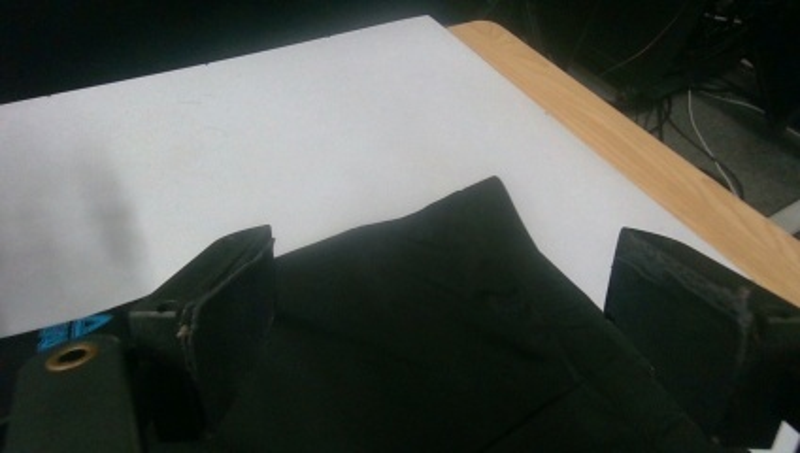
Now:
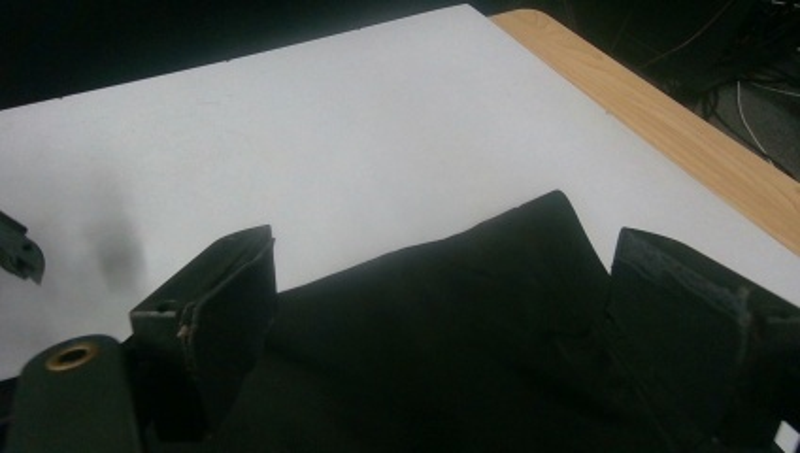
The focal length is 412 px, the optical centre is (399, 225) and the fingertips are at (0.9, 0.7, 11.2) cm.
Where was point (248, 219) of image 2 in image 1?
[227, 203]
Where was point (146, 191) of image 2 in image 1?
[133, 180]
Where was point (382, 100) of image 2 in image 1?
[348, 101]
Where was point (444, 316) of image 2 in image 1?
[400, 280]
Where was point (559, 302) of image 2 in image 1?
[493, 268]
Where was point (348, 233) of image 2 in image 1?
[317, 213]
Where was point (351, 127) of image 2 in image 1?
[320, 124]
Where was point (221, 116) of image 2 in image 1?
[201, 113]
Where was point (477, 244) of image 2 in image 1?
[428, 222]
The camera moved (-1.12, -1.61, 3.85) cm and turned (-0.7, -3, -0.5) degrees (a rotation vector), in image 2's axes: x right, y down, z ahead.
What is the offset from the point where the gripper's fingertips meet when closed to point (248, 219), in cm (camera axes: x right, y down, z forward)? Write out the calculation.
In image 1: (227, 203)
Lens distortion: small
Corrected for the turn = (227, 203) rotated by (0.7, 3, 0.5) degrees = (252, 197)
Parallax in y = 197 - 219 = -22 px
Pixels from centre = 197 - 225 = -28 px
Depth = (focal length * move down - pixels from centre * move ahead) / parallax = (412 * (-1.61) - (-28) * 3.85) / (-22) = (-663.32 - (-107.8)) / (-22) = -555.52 / (-22) = 25.3 cm
Right of the camera = (x - centre x) * depth / focal length = (248 - 399) * 25.3 / 412 = -9.3 cm
Down from the camera = (y - centre y) * depth / focal length = (219 - 225) * 25.3 / 412 = -0.4 cm
From the fingertips = (right, down, depth) - fingertips = (-9.3, -0.4, 25.3) - (0.9, 0.7, 11.2) = (-10.2, -1.1, 14.1) cm
Between the fingers? no
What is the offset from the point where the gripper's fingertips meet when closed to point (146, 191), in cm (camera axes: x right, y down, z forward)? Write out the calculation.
In image 1: (133, 180)
Lens distortion: small
Corrected for the turn = (133, 180) rotated by (0.7, 3, 0.5) degrees = (163, 174)
Parallax in x = 163 - 146 = 17 px
Pixels from centre = 163 - 399 = -236 px
Depth = (focal length * move right - pixels from centre * move ahead) / parallax = (412 * (-1.12) - (-236) * 3.85) / 17 = (-461.44 - (-908.6)) / 17 = 447.16 / 17 = 26.3 cm
Right of the camera: about -16.3 cm
Down from the camera: about -2.2 cm
From the fingertips = (right, down, depth) - fingertips = (-16.3, -2.2, 26.3) - (0.9, 0.7, 11.2) = (-17.2, -2.9, 15.1) cm
Between the fingers? no
